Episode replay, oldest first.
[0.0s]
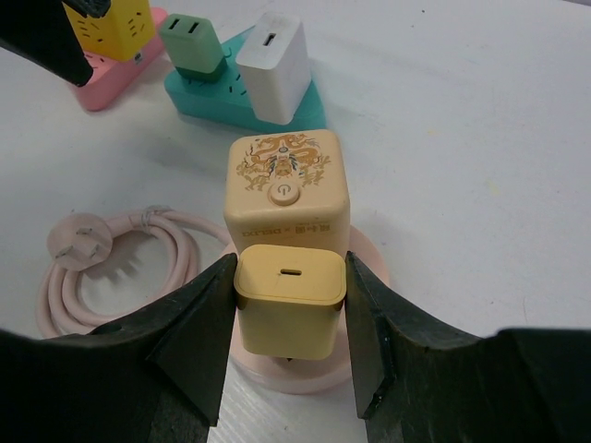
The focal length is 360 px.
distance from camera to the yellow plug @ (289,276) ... 13.7cm
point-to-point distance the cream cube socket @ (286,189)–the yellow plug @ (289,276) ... 4.2cm
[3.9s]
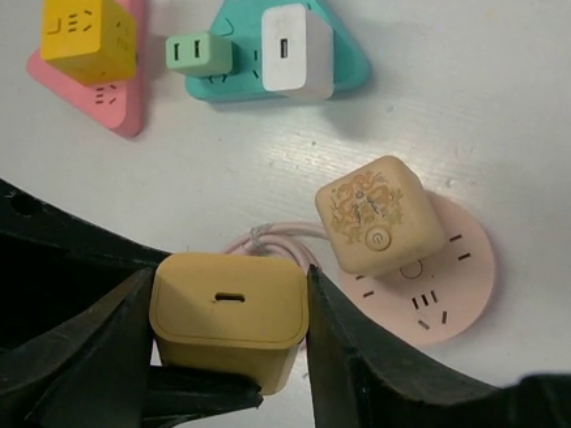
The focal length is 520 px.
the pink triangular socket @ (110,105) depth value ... 46.6cm
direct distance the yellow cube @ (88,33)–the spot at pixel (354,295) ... 29.9cm
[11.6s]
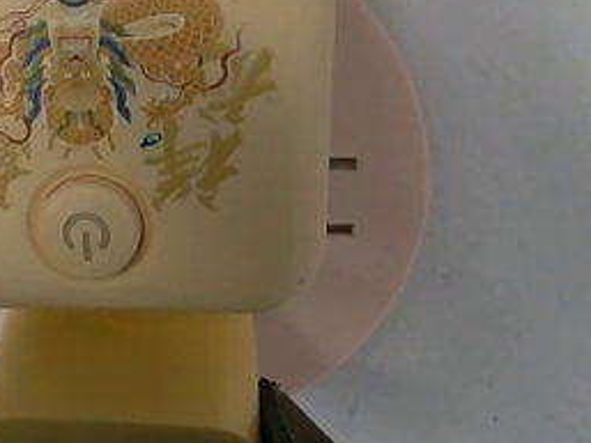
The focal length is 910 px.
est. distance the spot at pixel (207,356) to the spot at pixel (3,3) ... 5.7cm
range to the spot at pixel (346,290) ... 17.7cm
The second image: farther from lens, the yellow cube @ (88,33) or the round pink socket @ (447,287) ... the yellow cube
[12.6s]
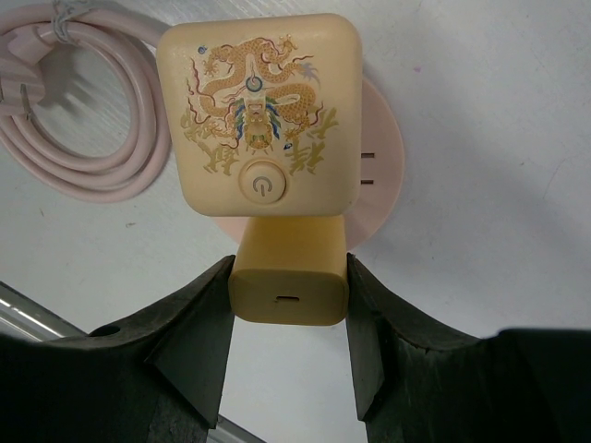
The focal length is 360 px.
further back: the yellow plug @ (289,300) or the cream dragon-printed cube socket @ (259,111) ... the yellow plug
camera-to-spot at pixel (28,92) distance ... 17.4cm
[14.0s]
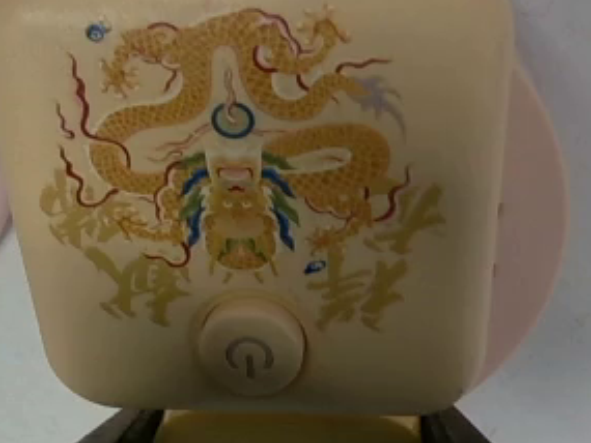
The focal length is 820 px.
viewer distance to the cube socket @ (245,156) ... 8.9cm
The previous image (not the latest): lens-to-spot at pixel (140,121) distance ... 18.8cm
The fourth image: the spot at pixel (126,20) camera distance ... 16.6cm
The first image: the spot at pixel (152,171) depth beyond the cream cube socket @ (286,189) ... 14.0cm
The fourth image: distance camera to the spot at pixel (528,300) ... 22.0cm
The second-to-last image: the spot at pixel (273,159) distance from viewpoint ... 10.5cm
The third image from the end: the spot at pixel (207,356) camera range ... 13.0cm
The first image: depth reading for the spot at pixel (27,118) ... 35.6cm
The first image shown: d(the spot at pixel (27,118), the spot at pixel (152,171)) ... 17.1cm
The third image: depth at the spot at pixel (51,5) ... 9.9cm
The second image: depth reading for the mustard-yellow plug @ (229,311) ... 13.4cm
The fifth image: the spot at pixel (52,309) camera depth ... 10.1cm
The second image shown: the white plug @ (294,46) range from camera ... 33.2cm
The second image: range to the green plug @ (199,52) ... 37.3cm
